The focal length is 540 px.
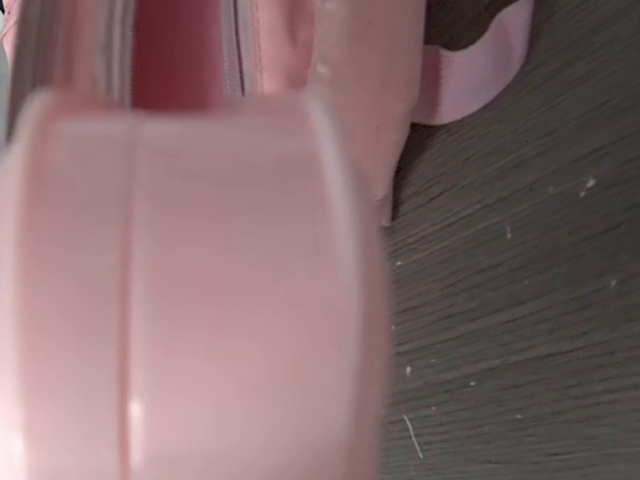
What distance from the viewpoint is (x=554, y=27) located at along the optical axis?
0.209m

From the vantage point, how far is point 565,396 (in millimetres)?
199

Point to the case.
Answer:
[168, 364]

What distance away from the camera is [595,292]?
196 millimetres

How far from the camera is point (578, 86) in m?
0.203

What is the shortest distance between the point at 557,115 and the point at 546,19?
0.097ft

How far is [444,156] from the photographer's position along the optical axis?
23.1 cm

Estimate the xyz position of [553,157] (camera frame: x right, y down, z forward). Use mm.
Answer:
(71, -23, 206)

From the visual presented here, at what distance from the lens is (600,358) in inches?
7.61

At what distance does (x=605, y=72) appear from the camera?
198 mm

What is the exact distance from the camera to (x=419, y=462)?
0.758 ft

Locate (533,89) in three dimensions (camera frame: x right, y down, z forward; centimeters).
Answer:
(6.6, -4.5, 21.2)

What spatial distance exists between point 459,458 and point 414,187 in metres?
0.100
